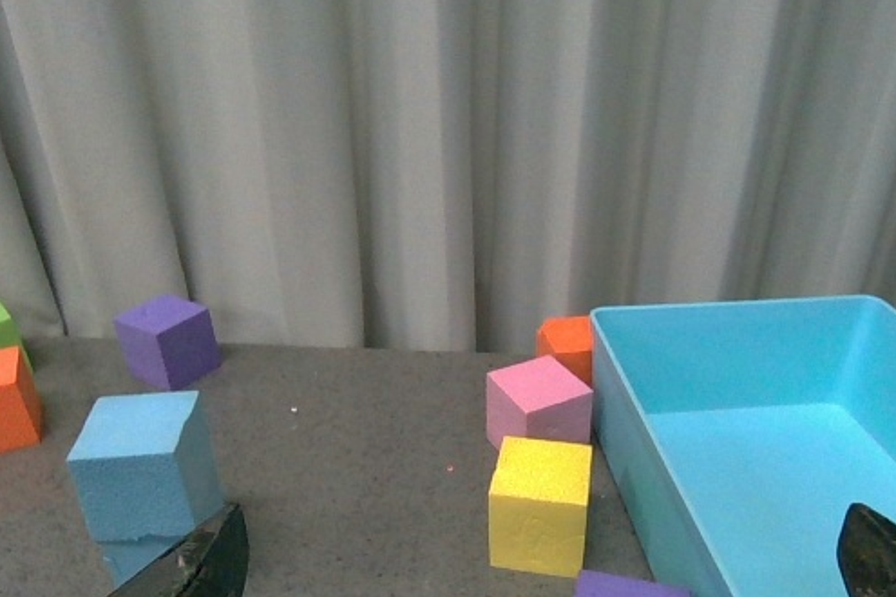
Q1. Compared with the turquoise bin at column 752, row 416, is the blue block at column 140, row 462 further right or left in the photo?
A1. left

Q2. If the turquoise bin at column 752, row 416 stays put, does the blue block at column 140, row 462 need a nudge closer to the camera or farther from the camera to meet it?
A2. farther

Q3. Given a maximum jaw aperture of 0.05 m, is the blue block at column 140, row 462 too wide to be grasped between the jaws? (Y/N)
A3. Y

